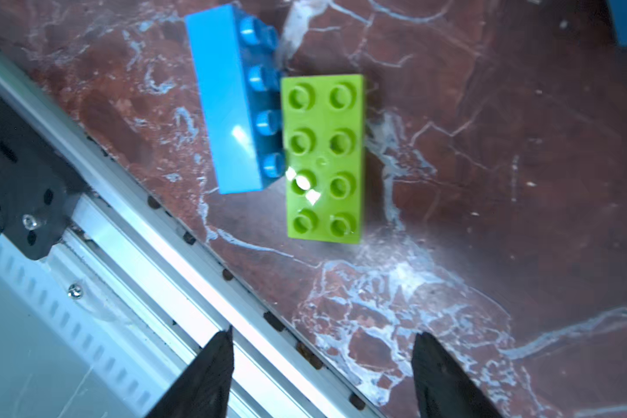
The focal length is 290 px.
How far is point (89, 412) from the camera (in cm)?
22.3
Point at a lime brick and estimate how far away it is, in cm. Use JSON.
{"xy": [322, 102], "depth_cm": 11.5}
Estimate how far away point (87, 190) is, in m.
0.182
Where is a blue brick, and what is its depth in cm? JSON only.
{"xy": [232, 40], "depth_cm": 10.5}
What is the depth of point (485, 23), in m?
0.112
